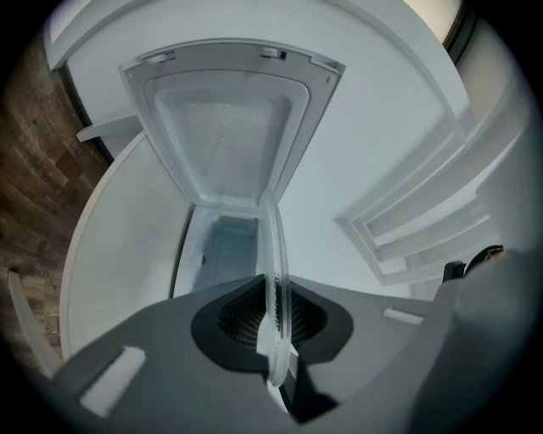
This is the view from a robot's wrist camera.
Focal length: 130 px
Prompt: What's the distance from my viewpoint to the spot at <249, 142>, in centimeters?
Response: The camera is 17.3 cm from the spot at <249, 142>.

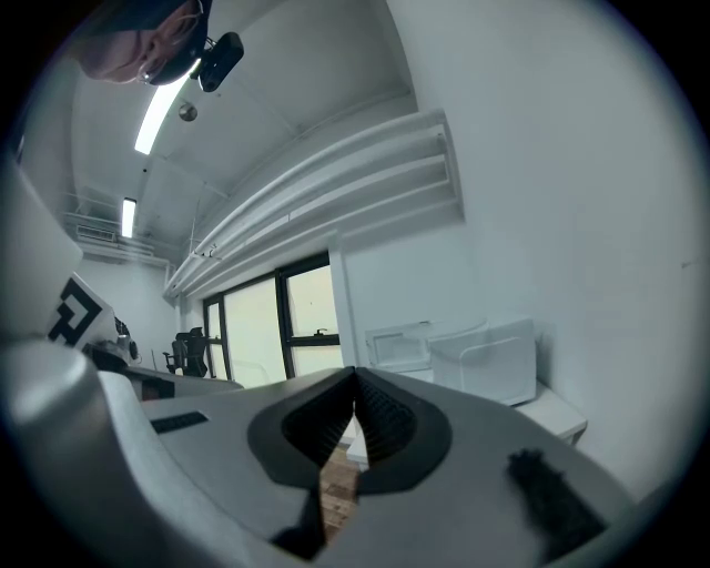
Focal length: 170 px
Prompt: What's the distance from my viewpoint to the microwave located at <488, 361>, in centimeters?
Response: The camera is 34.7 cm from the microwave located at <488, 361>.

